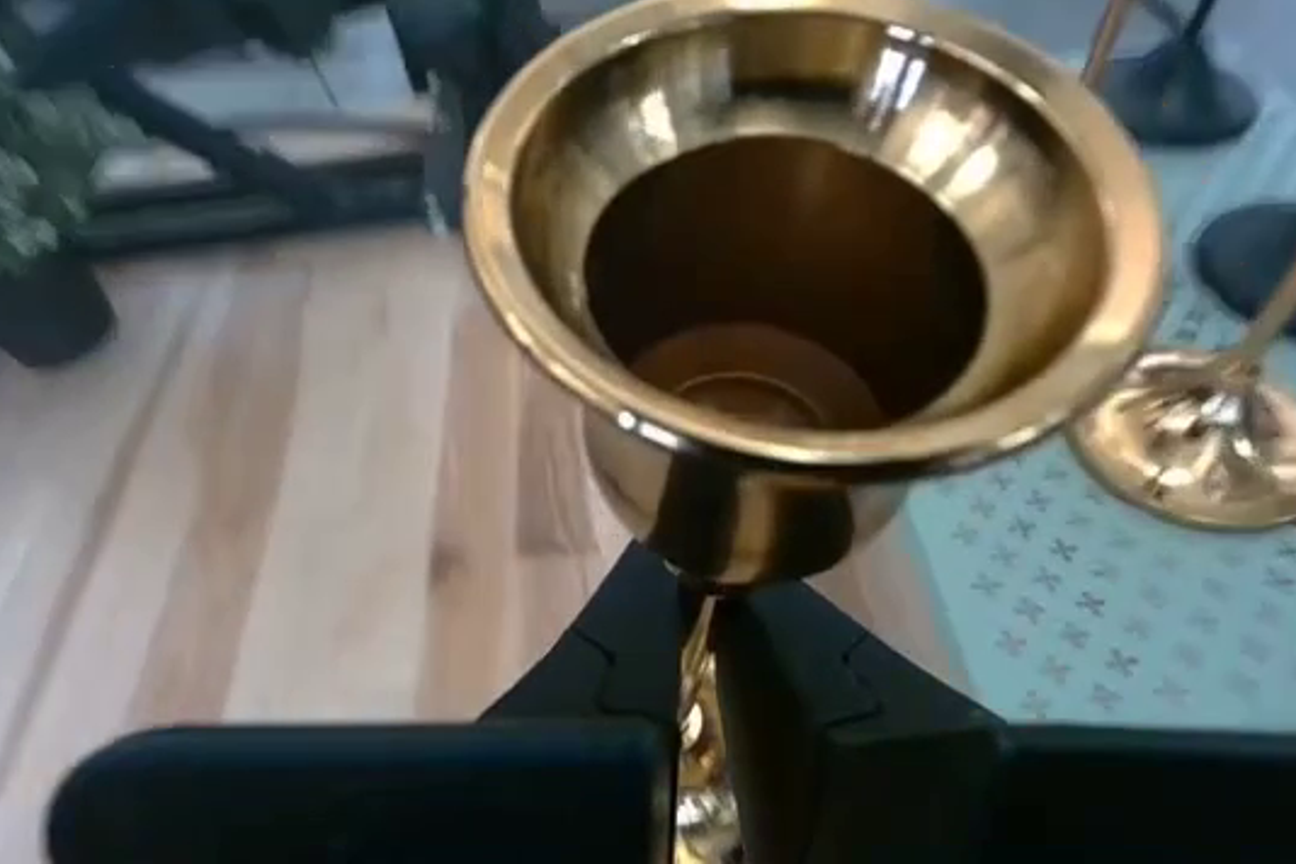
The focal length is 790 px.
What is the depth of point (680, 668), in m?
0.068
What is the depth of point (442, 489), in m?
0.412
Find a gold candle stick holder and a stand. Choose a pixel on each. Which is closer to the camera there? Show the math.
Gold candle stick holder: pixel (1204, 447), depth ≈ 21.0 cm
Stand: pixel (1188, 108), depth ≈ 31.0 cm
Compare the depths: 21.0 < 31.0
Answer: gold candle stick holder
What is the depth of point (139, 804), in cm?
3.6
